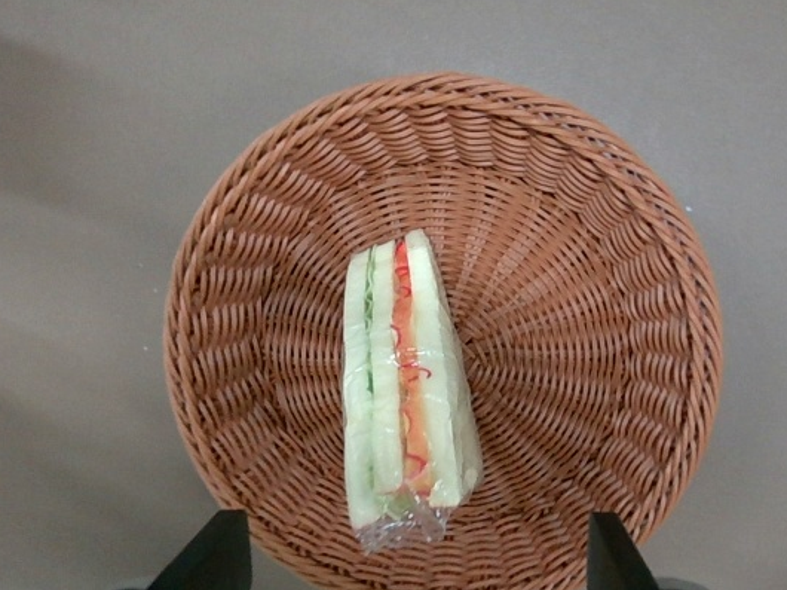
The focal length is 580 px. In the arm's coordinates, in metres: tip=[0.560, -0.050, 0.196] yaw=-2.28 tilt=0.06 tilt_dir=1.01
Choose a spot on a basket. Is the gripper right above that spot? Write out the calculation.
Basket: at (611, 284)
Spot straight below the gripper: (448, 420)
Gap right in the picture ≈ 0.087 m
Gap up in the picture ≈ 0.051 m
Picture right, in the arm's axes = (cos(yaw), sin(yaw)) = (cos(-2.28), sin(-2.28)) = (-0.651, -0.759)
Picture up, in the arm's axes = (-sin(yaw), cos(yaw)) = (0.759, -0.651)
Move = gap right × picture right + gap up × picture up = 0.087 × (-0.651, -0.759) + 0.051 × (0.759, -0.651) = (-0.018, -0.099) m
Target = tip + move = (0.560, -0.050) + (-0.018, -0.099) = (0.542, -0.149) m
Length of the move = √((-0.018)² + (-0.099)²) = 0.101 m
Lined up (within 0.02 m)? 0.101 ≥ 0.02, so no
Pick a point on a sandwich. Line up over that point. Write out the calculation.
Sandwich: at (407, 388)
Spot straight below the gripper: (448, 420)
Gap right in the picture ≈ -0.018 m
Gap up in the picture ≈ 0.012 m
Picture right, in the arm's axes = (cos(yaw), sin(yaw)) = (cos(-2.28), sin(-2.28)) = (-0.651, -0.759)
Picture up, in the arm's axes = (-sin(yaw), cos(yaw)) = (0.759, -0.651)
Move = gap right × picture right + gap up × picture up = -0.018 × (-0.651, -0.759) + 0.012 × (0.759, -0.651) = (0.021, 0.006) m
Target = tip + move = (0.560, -0.050) + (0.021, 0.006) = (0.581, -0.044) m
Length of the move = √(0.021² + 0.006²) = 0.022 m
Lined up to begin with (within 0.02 m)? 0.022 ≥ 0.02, so no
